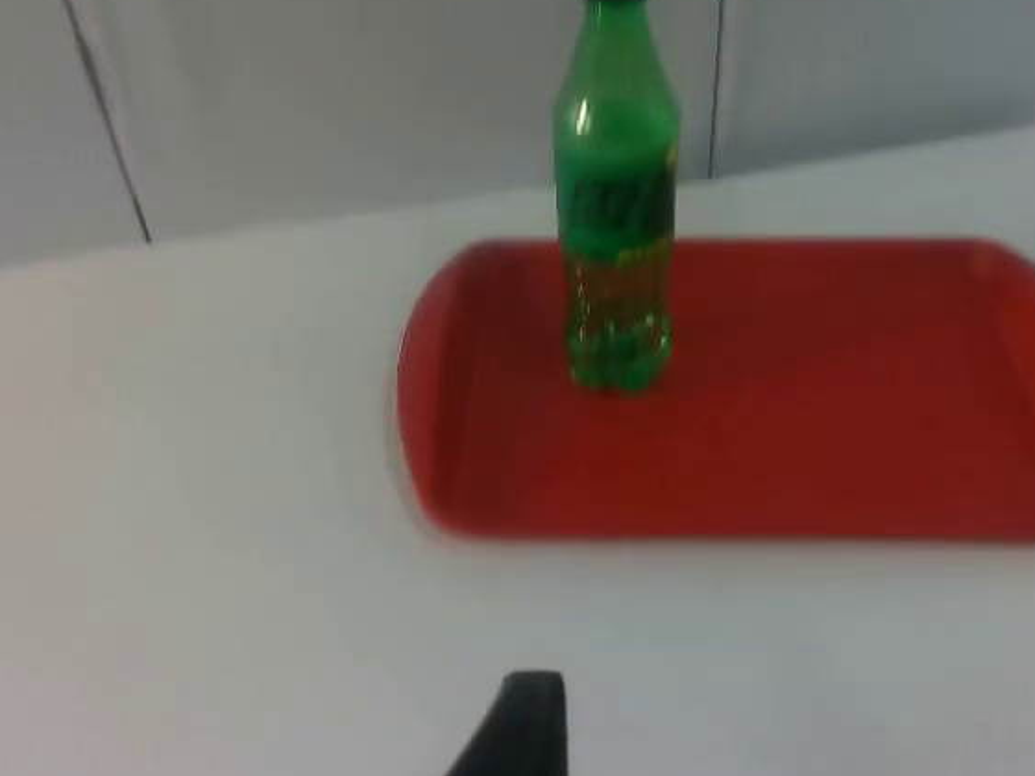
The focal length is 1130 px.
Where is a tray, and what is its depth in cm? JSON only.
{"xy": [867, 388], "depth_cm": 63.3}
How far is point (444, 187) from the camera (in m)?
0.786
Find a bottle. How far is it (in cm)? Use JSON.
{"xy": [616, 111], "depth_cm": 52.0}
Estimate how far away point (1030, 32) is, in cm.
84.5
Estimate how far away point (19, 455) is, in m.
0.601
